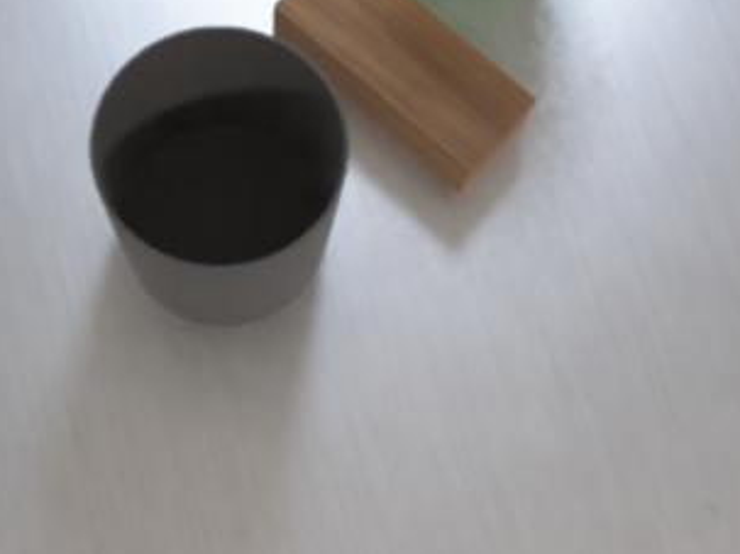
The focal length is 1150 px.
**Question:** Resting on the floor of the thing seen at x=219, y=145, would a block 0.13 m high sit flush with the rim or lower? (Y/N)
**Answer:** N

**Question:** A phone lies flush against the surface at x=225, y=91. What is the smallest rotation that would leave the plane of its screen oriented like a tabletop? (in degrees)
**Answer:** approx. 89 deg

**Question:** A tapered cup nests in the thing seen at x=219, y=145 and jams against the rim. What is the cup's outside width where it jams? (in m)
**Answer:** approx. 0.07 m

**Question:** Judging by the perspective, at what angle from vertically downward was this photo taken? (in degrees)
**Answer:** approx. 17 deg

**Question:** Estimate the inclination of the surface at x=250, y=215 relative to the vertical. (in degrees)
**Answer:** approx. 90 deg

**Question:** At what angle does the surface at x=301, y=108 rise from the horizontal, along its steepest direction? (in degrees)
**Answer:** approx. 89 deg

